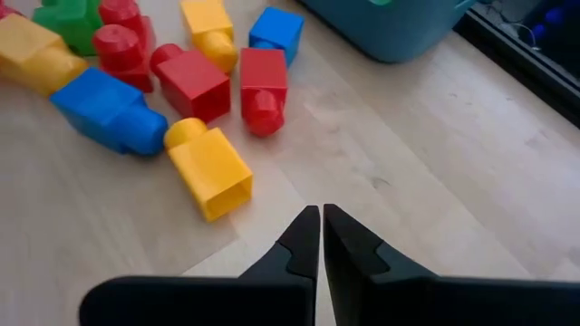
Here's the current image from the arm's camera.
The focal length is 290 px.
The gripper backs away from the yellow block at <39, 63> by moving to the right.
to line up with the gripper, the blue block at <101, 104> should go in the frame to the right.
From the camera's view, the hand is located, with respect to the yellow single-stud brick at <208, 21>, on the right.
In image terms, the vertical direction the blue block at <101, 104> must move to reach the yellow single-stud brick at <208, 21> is up.
